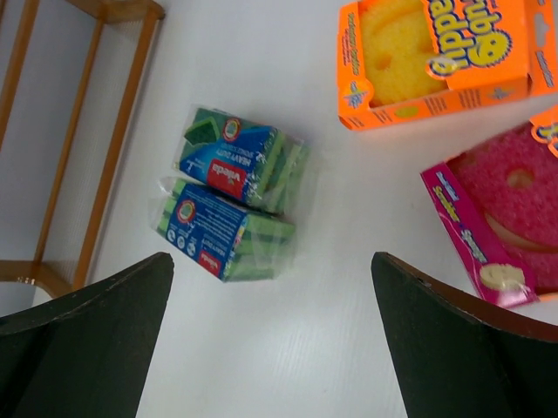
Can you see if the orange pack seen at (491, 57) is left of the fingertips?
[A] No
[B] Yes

A

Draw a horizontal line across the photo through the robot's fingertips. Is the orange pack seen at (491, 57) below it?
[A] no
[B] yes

A

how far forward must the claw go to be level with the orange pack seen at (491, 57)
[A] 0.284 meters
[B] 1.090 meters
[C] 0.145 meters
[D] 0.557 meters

C

